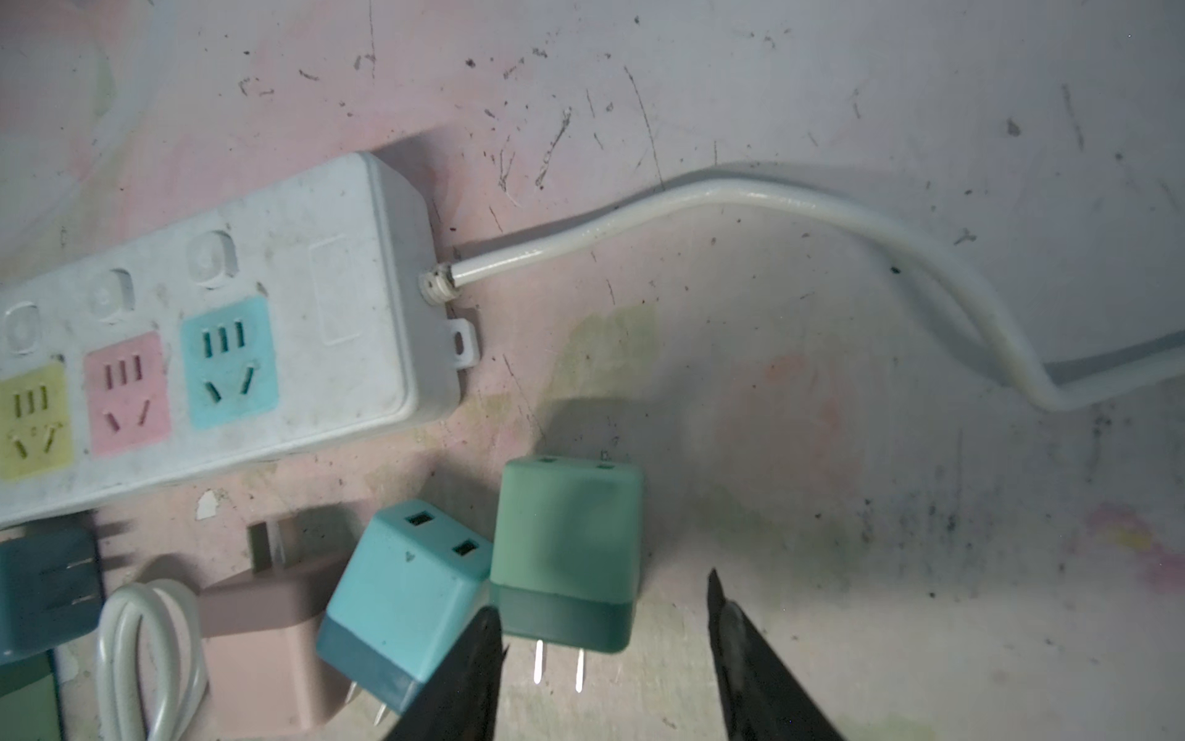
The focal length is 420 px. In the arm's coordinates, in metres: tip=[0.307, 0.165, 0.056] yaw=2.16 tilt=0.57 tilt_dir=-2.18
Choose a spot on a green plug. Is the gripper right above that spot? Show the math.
Green plug: at (568, 545)
Going straight down, the gripper lands at: (611, 597)
Error right in the image: about -0.011 m
Error up in the image: about 0.012 m
Image right, in the arm's axes = (cos(yaw), sin(yaw)) = (cos(2.16), sin(2.16)) = (-0.556, 0.831)
Image up, in the arm's axes = (-sin(yaw), cos(yaw)) = (-0.831, -0.556)
Move = error right * image right + error up * image up = -0.011 * (-0.556, 0.831) + 0.012 * (-0.831, -0.556) = (-0.004, -0.016) m
Target = tip + move = (0.307, 0.165) + (-0.004, -0.016) = (0.303, 0.149) m
Distance to move = sqrt((-0.004)^2 + (-0.016)^2) = 0.016 m
Lined up (within 0.02 m)? 0.016 < 0.02, so yes
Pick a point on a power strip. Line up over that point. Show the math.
Power strip: at (211, 359)
Going straight down, the gripper lands at: (611, 597)
Error right in the image: about -0.128 m
Error up in the image: about 0.061 m
Image right, in the arm's axes = (cos(yaw), sin(yaw)) = (cos(2.16), sin(2.16)) = (-0.556, 0.831)
Image up, in the arm's axes = (-sin(yaw), cos(yaw)) = (-0.831, -0.556)
Move = error right * image right + error up * image up = -0.128 * (-0.556, 0.831) + 0.061 * (-0.831, -0.556) = (0.020, -0.140) m
Target = tip + move = (0.307, 0.165) + (0.020, -0.140) = (0.327, 0.025) m
Distance to move = sqrt(0.020^2 + (-0.140)^2) = 0.141 m
Lined up already (within 0.02 m)? 0.141 >= 0.02, so no
